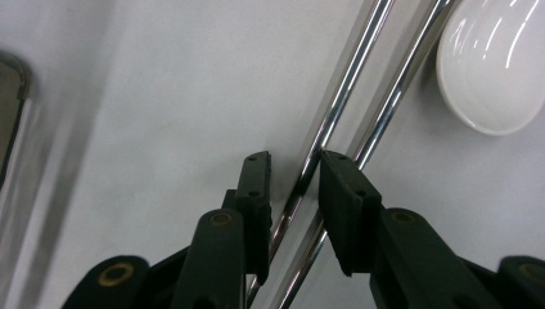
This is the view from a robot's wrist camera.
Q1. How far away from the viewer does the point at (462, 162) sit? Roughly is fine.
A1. 11 centimetres

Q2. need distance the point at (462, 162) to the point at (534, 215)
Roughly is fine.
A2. 4 centimetres

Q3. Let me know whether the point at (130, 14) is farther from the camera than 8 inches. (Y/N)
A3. N

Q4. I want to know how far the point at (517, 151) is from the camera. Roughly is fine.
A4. 11 centimetres

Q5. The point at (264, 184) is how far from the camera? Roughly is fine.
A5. 8 centimetres

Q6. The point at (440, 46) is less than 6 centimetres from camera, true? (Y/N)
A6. N

